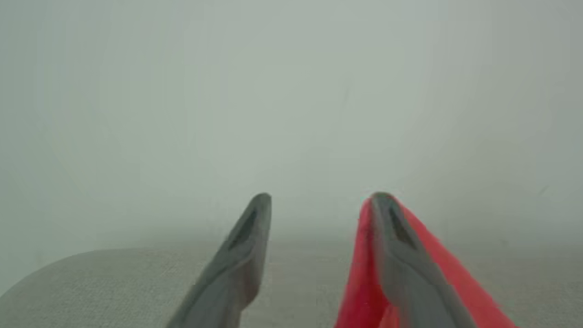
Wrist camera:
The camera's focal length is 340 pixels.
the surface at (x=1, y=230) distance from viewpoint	22.5 inches
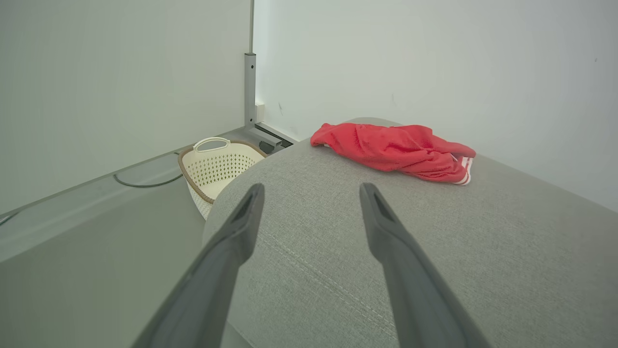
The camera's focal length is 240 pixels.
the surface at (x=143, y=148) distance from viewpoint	28.4 inches
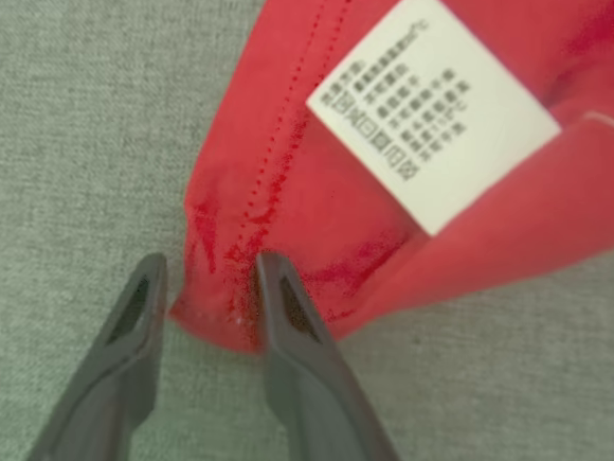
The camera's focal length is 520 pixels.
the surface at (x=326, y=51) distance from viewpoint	4.6 inches
